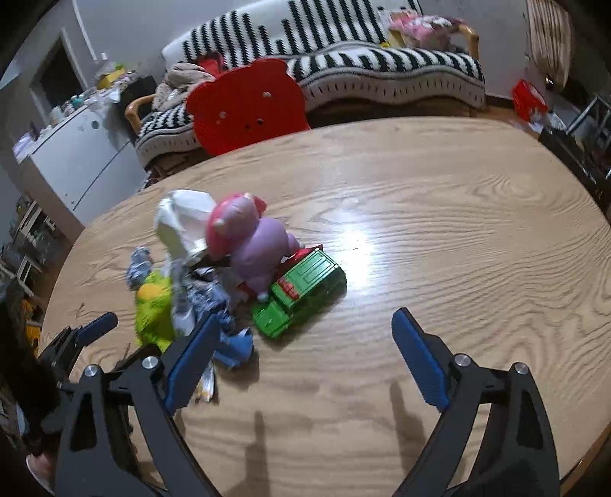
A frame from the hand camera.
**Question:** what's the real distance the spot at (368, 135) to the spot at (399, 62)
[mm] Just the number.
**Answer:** 641

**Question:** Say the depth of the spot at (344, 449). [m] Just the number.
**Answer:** 0.110

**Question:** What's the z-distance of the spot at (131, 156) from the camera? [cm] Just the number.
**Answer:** 122.9

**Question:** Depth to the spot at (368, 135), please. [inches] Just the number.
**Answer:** 12.1

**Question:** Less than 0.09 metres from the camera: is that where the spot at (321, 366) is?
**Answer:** No.

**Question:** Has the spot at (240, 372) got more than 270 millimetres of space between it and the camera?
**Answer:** No.

